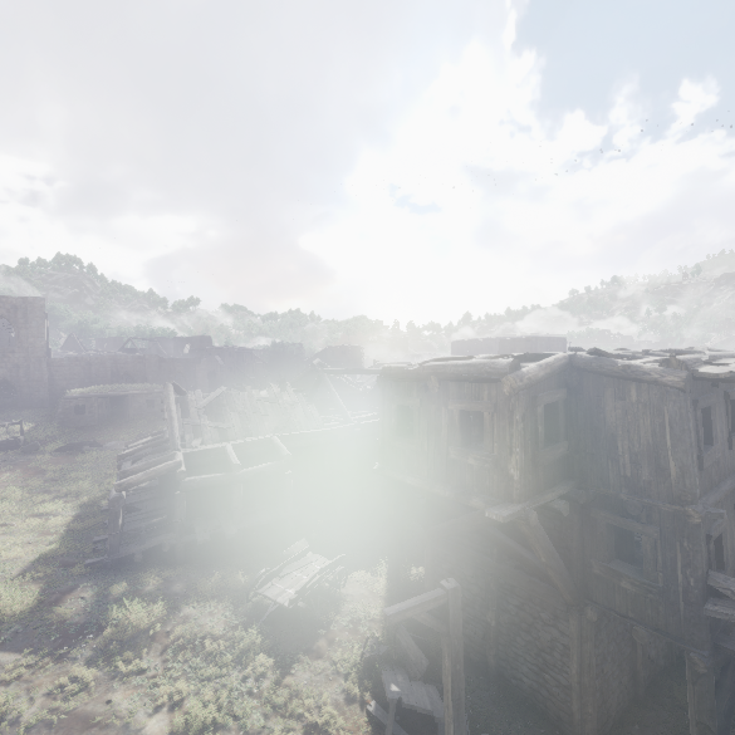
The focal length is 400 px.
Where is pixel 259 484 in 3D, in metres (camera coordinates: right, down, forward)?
(-5.41, 5.91, 20.19)

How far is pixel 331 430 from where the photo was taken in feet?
72.6

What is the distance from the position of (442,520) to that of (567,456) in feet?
16.6

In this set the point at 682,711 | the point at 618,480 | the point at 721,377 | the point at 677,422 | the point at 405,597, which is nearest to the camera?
the point at 721,377

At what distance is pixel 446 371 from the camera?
391 inches

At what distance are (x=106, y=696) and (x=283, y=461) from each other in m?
9.75

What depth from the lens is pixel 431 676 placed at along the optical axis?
11.3 meters

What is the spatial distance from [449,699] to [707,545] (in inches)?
239

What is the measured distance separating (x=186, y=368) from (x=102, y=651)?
196 feet

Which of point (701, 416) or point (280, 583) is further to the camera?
point (280, 583)

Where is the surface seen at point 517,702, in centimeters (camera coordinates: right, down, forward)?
(398, 894, 1058)

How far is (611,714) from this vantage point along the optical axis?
988cm

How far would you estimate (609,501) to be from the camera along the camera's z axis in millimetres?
9071

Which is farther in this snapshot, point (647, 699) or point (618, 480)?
point (647, 699)

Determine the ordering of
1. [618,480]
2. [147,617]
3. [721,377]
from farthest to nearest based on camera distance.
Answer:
[147,617], [618,480], [721,377]

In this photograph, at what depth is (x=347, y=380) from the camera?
42.4 meters

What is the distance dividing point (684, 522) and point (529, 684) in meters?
6.19

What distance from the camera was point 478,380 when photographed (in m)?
9.20

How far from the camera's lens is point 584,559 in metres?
9.49

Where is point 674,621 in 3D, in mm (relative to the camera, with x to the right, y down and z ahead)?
(6289, 5223, 8133)

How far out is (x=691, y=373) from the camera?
8103 mm

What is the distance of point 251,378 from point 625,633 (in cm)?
7193
